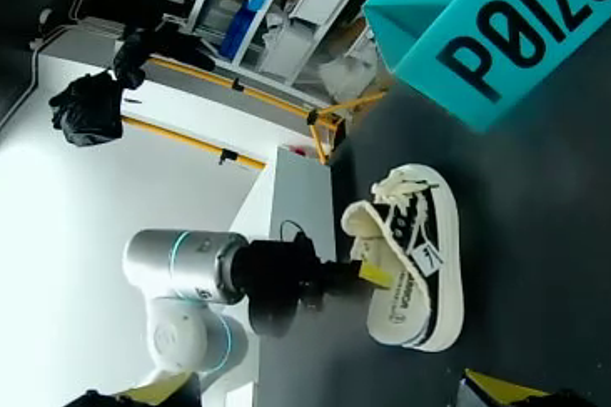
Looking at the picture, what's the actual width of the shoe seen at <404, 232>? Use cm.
Approximately 10.9 cm.
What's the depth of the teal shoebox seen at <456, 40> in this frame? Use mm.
About 302 mm from the camera.
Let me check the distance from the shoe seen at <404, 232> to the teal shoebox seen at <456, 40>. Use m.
Roughly 0.222 m.
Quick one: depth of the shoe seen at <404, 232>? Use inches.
I'd estimate 15.2 in.
